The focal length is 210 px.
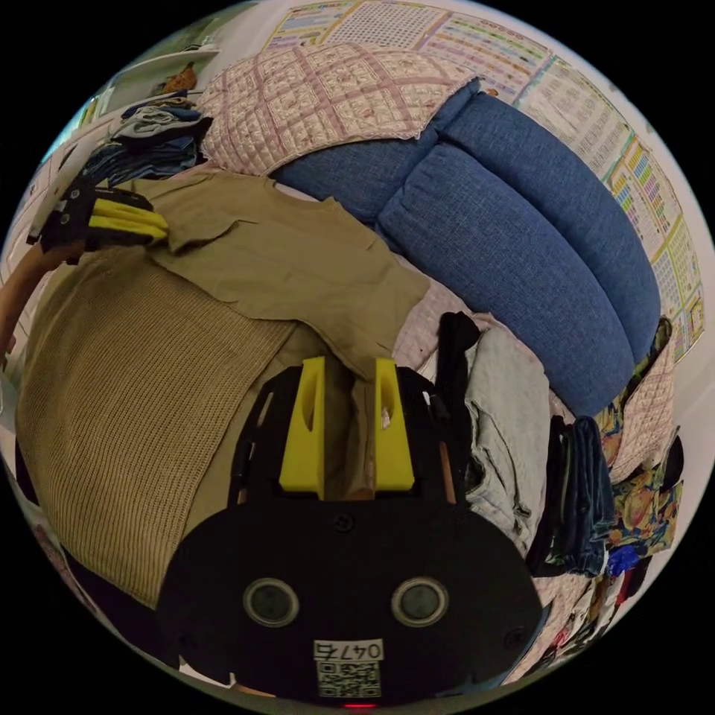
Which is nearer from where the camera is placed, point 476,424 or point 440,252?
point 476,424

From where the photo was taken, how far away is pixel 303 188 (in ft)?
2.189

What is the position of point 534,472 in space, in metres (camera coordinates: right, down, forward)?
(0.441, 0.269, 0.381)

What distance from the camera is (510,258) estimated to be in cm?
54.1

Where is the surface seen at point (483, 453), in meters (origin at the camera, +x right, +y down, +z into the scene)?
(0.239, 0.168, 0.346)

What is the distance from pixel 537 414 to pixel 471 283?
1.595ft

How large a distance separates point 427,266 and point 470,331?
287mm

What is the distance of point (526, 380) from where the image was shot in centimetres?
56.2

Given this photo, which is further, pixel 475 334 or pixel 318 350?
pixel 475 334

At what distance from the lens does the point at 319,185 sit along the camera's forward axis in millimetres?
647

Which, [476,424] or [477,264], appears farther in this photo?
[477,264]

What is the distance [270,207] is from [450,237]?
0.624 m

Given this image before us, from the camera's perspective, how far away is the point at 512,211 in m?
0.471

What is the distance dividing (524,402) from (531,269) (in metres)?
0.445

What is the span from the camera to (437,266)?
0.667m

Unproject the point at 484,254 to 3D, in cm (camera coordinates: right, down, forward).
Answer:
(41.4, -36.9, 57.0)

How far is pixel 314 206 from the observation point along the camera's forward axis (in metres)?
0.652

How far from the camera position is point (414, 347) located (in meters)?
0.518

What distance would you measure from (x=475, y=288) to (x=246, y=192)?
927 millimetres

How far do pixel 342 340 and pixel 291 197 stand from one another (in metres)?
0.688

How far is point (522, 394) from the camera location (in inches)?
20.32
